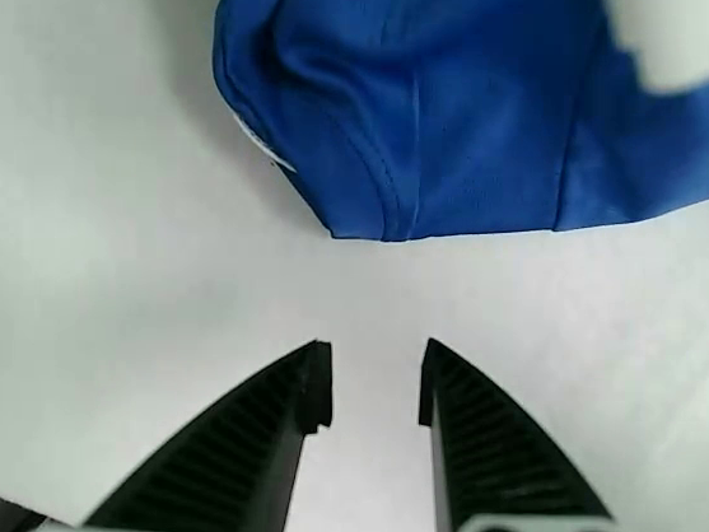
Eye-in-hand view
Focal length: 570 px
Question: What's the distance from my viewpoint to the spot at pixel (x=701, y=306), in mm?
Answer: Approximately 186 millimetres

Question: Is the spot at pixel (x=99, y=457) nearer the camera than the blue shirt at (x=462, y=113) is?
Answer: No

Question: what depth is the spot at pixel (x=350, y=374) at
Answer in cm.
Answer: Approximately 20.6 centimetres

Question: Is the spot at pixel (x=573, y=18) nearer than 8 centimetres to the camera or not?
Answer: No

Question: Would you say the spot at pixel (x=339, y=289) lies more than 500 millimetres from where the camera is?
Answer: No

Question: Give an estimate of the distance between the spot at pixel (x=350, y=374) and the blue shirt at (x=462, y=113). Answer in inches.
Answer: Approximately 3.9 inches

